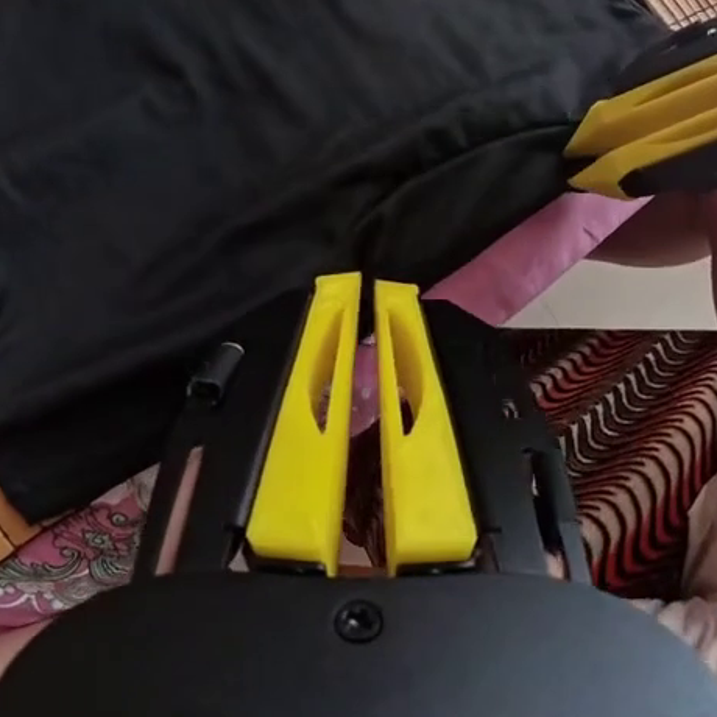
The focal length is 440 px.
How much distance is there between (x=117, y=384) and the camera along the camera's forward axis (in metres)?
0.169

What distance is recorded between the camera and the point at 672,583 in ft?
0.800

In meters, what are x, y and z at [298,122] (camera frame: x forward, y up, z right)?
(0.176, 0.105, -0.028)

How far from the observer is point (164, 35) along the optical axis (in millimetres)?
158

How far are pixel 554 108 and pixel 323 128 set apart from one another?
0.129 meters

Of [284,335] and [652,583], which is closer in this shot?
[284,335]

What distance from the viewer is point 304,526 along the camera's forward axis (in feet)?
0.225

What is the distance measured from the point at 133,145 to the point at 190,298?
0.073 metres

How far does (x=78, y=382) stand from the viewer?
162mm

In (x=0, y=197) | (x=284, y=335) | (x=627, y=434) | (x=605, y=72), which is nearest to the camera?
(x=284, y=335)

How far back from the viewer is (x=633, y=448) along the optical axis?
262 millimetres

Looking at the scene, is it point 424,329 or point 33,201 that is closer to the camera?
point 424,329

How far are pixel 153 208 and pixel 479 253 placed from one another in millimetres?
154

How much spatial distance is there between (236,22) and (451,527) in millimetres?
222

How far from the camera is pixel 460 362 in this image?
9.4 cm

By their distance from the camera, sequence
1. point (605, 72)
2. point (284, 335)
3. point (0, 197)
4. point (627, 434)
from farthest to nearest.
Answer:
point (627, 434), point (605, 72), point (0, 197), point (284, 335)

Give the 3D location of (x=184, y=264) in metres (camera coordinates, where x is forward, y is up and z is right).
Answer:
(0.172, 0.037, -0.073)

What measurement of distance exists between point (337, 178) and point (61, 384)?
14.9 centimetres

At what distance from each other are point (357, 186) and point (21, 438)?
0.615ft

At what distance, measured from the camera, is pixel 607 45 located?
0.662 feet

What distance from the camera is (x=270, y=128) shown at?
0.174m

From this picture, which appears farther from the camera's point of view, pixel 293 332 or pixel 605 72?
pixel 605 72

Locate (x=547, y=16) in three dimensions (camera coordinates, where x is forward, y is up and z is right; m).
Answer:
(0.194, 0.201, 0.115)
